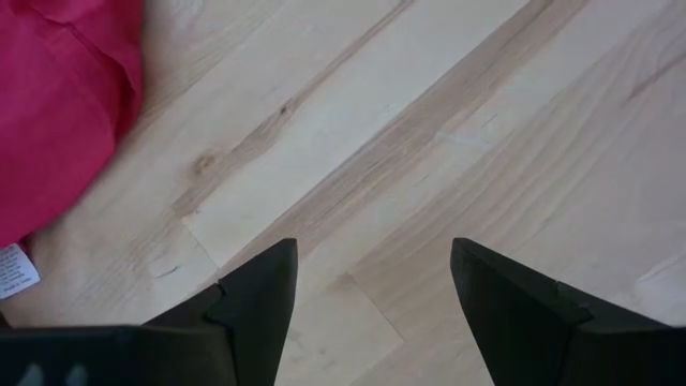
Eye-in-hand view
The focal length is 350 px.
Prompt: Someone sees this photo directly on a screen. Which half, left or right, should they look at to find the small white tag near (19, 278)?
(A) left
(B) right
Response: A

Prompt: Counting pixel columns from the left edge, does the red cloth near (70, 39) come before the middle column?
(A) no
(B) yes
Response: B

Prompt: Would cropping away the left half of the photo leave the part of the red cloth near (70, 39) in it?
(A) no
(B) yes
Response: A

